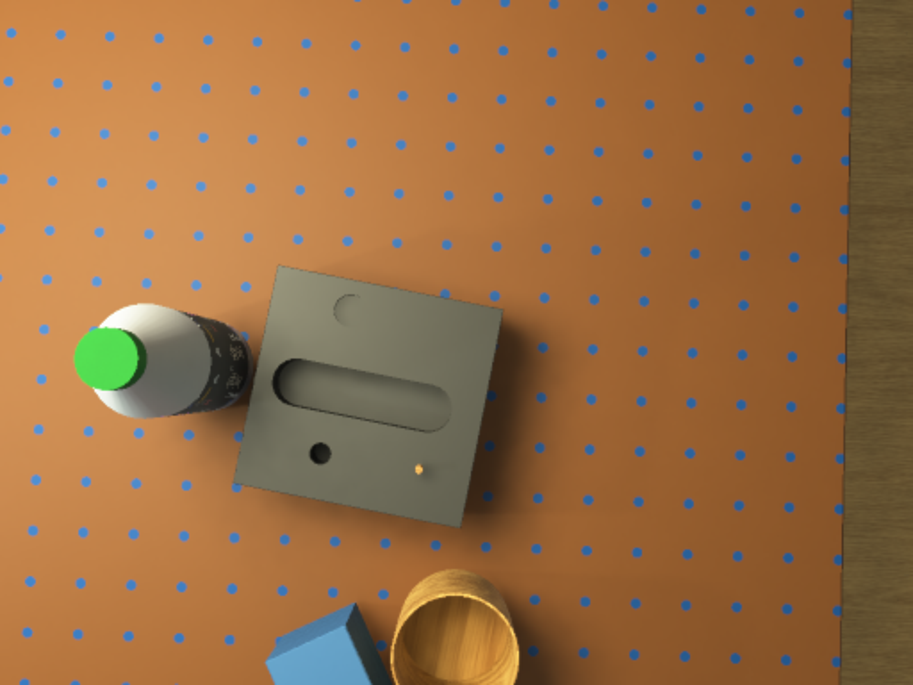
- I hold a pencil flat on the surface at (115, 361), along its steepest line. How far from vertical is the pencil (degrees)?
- about 90 degrees
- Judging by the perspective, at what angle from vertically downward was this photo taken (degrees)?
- about 2 degrees
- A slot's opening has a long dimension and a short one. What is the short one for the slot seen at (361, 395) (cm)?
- about 3 cm
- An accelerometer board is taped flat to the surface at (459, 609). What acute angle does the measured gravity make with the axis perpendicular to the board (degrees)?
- about 0 degrees
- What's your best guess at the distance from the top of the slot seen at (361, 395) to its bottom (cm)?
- about 2 cm
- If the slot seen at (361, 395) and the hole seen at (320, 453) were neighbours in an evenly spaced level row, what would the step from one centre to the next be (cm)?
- about 4 cm
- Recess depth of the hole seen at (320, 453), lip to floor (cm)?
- about 2 cm
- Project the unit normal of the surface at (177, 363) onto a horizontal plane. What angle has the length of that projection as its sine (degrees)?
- about 64 degrees
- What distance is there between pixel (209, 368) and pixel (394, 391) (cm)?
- about 12 cm
